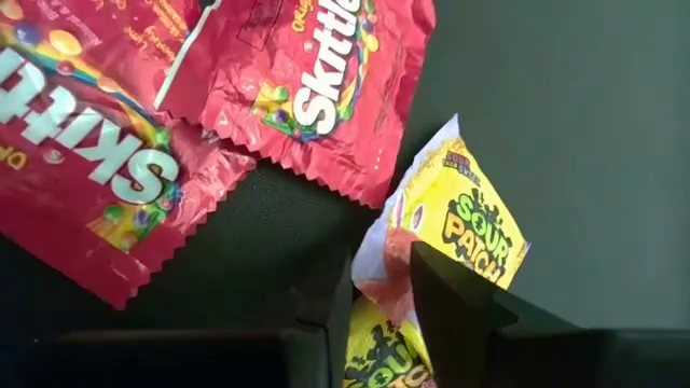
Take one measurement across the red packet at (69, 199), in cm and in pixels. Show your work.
Actual size ≈ 4.0 cm
Edge pixels: (36, 255), (130, 100)
Size in the image = √((130 - 36)² + (255 - 100)²) = 181 px
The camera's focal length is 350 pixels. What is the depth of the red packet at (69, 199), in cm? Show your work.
Depth = focal length × actual size / size in the image = 350 × 4.0 / 181 = 7.7 cm
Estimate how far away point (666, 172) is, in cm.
25.4
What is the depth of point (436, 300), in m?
0.081
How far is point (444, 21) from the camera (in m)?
0.142
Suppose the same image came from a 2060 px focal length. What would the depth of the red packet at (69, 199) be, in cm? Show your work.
Depth = focal length × actual size / size in the image = 2060 × 4.0 / 181 = 45.5 cm
